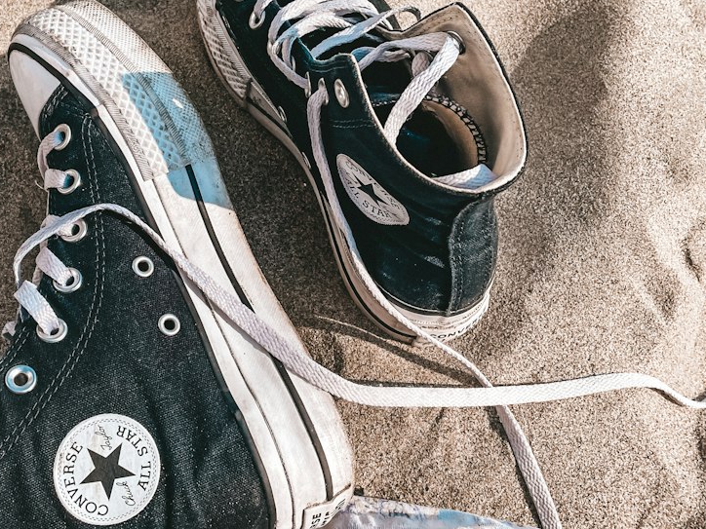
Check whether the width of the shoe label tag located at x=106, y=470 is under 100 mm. Yes.
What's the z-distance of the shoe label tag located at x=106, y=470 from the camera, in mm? It's roughly 490 mm from the lens.
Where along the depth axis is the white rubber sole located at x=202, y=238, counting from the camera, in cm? I'd estimate 55.0 cm.
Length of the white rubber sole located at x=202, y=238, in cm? Roughly 27.6 cm at its longest.
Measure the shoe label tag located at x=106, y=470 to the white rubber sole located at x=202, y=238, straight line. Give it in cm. Looks like 11.9 cm.
